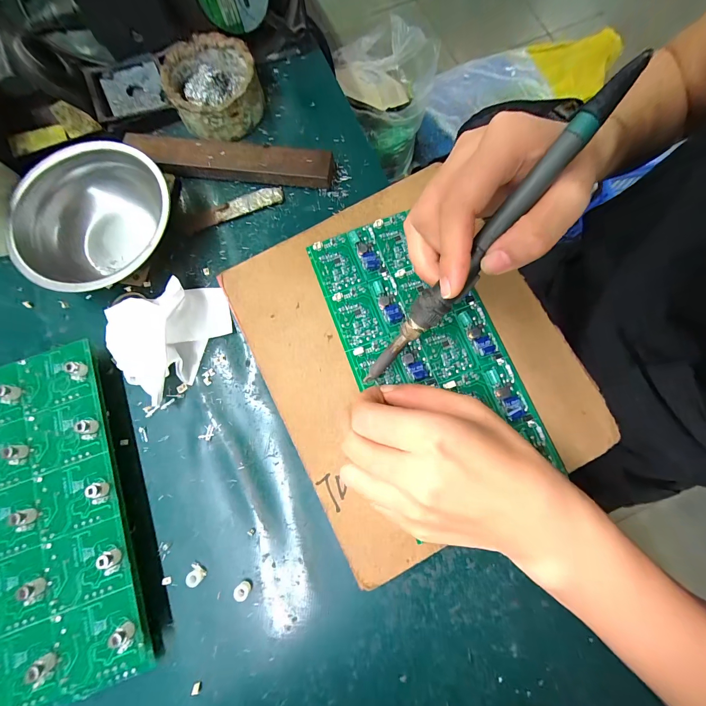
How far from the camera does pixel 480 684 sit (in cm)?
21.4

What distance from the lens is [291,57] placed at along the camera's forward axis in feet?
1.103

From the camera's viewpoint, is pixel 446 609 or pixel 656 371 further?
pixel 656 371

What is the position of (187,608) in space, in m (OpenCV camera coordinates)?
(-0.118, 0.181, 0.228)

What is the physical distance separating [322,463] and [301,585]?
87mm

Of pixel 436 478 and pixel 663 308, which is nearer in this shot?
pixel 436 478

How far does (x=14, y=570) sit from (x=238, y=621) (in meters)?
0.153

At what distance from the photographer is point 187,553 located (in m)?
0.236

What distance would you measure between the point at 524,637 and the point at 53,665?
0.996 feet

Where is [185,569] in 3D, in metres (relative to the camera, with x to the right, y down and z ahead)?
(-0.121, 0.157, 0.233)

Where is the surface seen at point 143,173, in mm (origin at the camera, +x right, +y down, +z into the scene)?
(-178, -153, 273)

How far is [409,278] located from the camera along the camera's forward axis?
0.796 feet

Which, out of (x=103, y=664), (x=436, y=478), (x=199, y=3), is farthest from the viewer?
(x=199, y=3)

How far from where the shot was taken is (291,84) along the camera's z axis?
0.333 m

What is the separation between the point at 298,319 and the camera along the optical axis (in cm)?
25.4

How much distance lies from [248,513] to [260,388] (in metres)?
0.093

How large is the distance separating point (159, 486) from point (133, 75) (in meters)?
0.397

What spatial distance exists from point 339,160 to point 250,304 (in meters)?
0.166

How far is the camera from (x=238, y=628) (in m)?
0.225

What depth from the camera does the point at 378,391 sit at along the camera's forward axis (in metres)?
0.208

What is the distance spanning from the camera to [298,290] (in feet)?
0.848

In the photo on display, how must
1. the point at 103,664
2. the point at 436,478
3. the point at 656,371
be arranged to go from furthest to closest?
the point at 656,371
the point at 103,664
the point at 436,478

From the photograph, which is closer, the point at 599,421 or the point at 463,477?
the point at 463,477
